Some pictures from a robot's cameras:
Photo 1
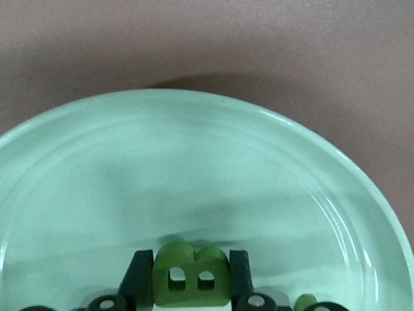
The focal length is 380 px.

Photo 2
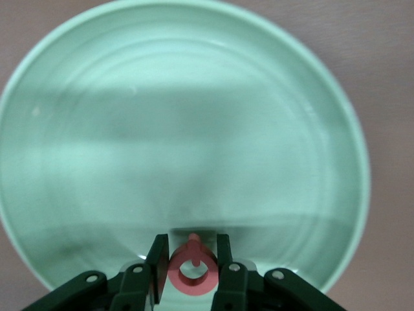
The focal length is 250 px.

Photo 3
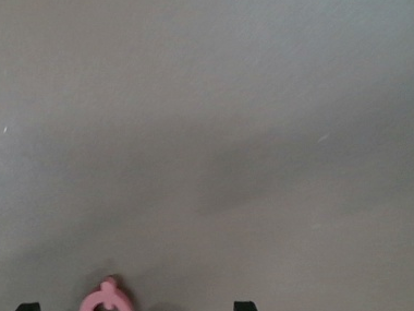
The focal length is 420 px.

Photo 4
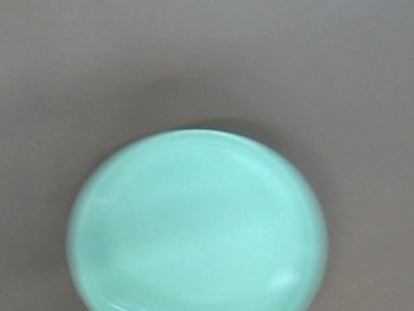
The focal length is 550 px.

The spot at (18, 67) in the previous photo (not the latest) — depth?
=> 23.6cm
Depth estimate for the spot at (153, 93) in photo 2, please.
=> 13.7cm
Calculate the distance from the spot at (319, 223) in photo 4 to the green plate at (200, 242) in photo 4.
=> 9.9cm
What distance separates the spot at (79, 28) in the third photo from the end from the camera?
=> 11.1cm
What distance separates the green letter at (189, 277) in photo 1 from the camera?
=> 15.2cm
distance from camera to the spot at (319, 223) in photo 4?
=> 43.2cm
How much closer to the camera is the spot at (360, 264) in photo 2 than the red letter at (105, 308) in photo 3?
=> 10.1cm
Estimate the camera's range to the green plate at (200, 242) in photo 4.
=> 45.8cm
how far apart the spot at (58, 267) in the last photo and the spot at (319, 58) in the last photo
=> 27.5cm
